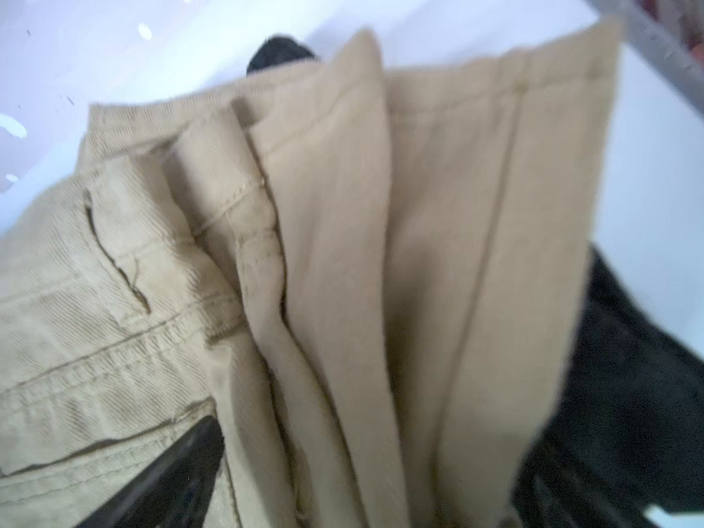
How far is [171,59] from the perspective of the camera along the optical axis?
0.26m

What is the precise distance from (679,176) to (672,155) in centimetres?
1.0

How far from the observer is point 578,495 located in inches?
2.57

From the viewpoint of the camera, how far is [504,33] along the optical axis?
0.17 meters

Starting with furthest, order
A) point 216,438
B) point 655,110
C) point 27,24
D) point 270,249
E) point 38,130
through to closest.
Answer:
point 38,130 → point 27,24 → point 655,110 → point 270,249 → point 216,438

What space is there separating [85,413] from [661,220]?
26.1cm

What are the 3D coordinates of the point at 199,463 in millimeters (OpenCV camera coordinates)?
(-43, 53, 86)

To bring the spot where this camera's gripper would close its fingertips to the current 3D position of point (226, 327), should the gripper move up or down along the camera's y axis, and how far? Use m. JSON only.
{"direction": "up", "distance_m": 0.028}

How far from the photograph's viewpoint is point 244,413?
10.1 centimetres

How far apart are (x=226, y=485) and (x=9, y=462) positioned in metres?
0.10

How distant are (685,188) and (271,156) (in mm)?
185

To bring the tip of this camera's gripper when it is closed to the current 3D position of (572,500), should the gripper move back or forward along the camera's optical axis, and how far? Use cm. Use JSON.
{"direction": "back", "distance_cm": 2.9}

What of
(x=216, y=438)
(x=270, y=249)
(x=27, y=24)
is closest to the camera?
(x=216, y=438)

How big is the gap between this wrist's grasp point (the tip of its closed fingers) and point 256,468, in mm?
37

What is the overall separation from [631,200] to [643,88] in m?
0.05

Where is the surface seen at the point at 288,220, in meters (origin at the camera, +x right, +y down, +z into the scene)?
(-0.024, -0.015, 0.112)

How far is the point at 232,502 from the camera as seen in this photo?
0.10 m

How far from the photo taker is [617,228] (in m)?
0.14

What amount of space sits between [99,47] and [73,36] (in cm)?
1.8

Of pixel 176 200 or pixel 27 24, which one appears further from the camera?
pixel 27 24

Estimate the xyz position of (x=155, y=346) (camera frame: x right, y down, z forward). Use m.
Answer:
(-0.076, 0.030, 0.117)

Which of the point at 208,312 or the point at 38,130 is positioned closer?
the point at 208,312

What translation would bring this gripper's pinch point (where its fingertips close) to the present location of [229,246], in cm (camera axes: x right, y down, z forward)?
(-5.2, -5.6, 2.4)

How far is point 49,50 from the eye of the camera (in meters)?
0.27

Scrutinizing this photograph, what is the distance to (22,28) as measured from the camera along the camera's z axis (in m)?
0.26

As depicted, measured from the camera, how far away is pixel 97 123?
14.6cm
